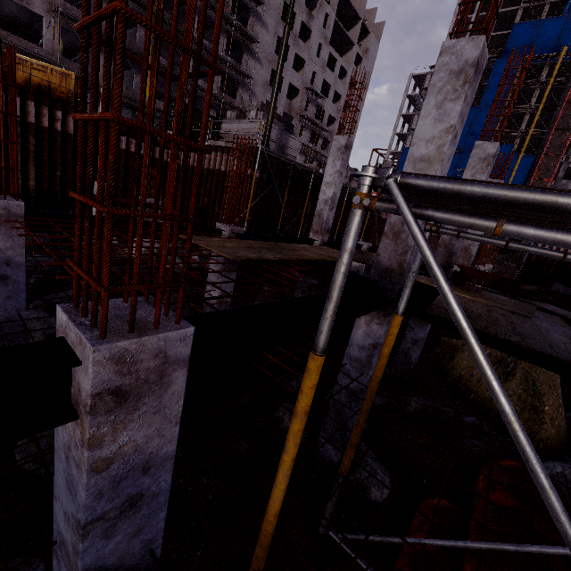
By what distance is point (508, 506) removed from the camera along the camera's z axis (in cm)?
421

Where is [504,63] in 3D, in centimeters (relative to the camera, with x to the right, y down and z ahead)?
(3999, -4048, 5212)

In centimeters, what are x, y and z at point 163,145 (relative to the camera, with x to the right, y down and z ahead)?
(-80, -91, 186)

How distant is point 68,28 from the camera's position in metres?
24.1

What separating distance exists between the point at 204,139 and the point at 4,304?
576cm

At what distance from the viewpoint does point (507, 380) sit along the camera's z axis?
9.80 metres

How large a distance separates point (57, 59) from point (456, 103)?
3374 cm

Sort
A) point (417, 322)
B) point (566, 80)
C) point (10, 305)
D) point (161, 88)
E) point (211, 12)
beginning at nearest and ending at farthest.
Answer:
point (10, 305) < point (417, 322) < point (211, 12) < point (161, 88) < point (566, 80)

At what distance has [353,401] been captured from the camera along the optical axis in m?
6.10

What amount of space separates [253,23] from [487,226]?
45.8 m

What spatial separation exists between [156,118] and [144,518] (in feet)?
124

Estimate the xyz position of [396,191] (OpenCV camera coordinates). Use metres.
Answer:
(0.50, -0.42, 1.28)

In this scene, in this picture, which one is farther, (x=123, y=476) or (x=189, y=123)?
(x=123, y=476)

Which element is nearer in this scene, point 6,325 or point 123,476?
point 123,476

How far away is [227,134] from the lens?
19.5 metres

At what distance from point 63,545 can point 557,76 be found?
82.2m

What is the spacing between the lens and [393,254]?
5383 mm

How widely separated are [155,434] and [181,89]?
83.3 inches

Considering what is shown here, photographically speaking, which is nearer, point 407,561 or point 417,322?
point 407,561

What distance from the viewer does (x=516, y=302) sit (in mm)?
7086

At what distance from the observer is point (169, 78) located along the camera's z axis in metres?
1.76

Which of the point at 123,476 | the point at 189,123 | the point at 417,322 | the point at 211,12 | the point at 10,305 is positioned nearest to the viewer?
the point at 189,123

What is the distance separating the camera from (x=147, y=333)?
171 cm
